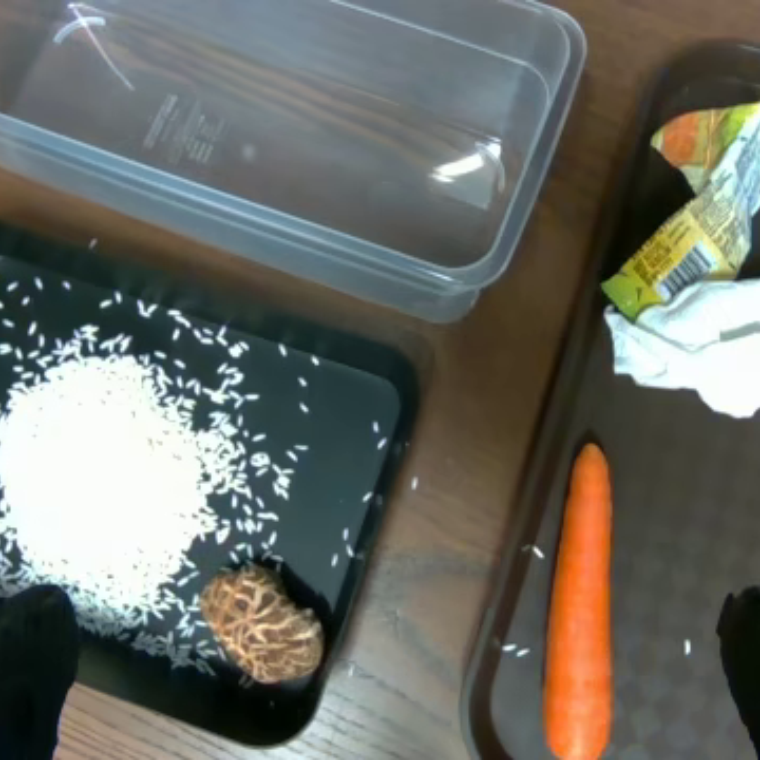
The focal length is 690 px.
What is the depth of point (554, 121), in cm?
28.0
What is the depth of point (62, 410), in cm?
35.7
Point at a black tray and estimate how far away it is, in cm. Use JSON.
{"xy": [256, 714], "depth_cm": 32.1}
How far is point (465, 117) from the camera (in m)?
0.37
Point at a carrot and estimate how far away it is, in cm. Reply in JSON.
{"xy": [579, 693], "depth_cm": 30.0}
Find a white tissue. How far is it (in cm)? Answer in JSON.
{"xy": [701, 345], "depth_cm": 32.6}
